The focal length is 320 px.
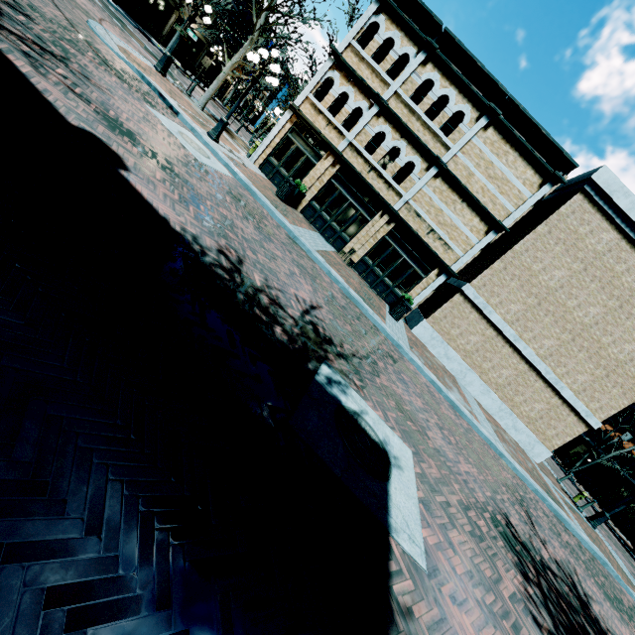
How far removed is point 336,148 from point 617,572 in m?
20.4

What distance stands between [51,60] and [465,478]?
35.6 feet

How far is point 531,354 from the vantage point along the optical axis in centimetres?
1528

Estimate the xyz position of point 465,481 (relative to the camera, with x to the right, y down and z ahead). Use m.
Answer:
(2.87, 3.18, 6.15)

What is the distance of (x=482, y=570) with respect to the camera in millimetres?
4125

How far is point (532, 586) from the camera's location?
4941 mm

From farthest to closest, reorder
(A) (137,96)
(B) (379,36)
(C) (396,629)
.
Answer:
(B) (379,36), (A) (137,96), (C) (396,629)

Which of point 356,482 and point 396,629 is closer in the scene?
point 396,629

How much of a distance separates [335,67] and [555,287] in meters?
14.3

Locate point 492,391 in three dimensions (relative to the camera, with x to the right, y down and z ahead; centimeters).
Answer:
(882, 372, 1598)

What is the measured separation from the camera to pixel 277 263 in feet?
23.4

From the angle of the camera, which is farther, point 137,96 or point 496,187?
point 496,187

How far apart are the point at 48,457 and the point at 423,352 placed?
13.6 m

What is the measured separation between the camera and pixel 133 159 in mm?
5164

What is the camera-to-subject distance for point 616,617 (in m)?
7.30

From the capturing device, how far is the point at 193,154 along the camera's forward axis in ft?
28.0

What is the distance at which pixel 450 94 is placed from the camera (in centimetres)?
1397

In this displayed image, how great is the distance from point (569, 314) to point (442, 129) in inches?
406

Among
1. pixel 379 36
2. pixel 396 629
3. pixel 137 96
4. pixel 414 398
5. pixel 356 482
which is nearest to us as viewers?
pixel 396 629

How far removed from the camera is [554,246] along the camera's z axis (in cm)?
1431

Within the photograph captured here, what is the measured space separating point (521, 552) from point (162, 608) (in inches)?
263

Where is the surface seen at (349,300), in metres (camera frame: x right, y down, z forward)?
(1.06, -0.57, 10.45)
